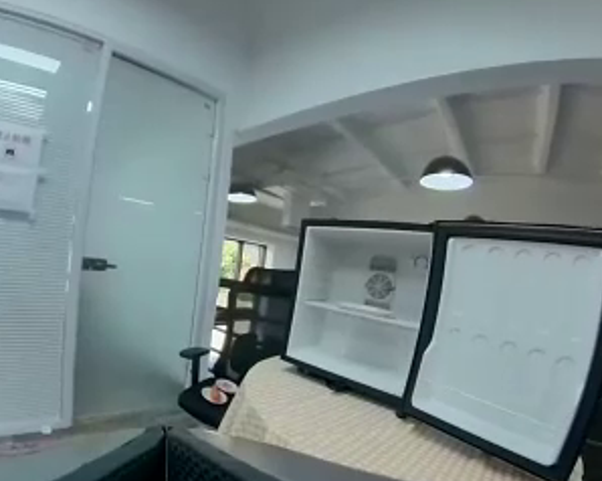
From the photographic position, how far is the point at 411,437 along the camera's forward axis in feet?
2.137

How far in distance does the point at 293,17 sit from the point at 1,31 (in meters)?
2.007

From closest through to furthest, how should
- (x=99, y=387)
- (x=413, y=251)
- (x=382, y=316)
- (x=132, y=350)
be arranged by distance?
1. (x=382, y=316)
2. (x=413, y=251)
3. (x=99, y=387)
4. (x=132, y=350)

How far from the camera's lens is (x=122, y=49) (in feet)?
5.029

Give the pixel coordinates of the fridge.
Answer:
(370, 304)

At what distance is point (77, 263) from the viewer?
52.47 inches

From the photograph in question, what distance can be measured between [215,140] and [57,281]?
4.937 ft

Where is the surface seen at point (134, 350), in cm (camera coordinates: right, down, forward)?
(-101.8, 70.4, 165.4)

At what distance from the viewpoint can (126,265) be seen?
1612 mm

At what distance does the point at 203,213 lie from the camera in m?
2.130

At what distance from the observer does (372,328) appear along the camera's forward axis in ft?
3.485

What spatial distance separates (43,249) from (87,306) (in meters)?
0.425

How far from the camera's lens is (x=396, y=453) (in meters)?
0.571

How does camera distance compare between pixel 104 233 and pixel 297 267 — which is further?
pixel 104 233

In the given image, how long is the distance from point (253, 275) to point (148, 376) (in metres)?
1.000

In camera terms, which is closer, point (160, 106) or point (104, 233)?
point (104, 233)

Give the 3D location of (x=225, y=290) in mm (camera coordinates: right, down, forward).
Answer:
(-539, 361, 2198)

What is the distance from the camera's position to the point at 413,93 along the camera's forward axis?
70.22 inches
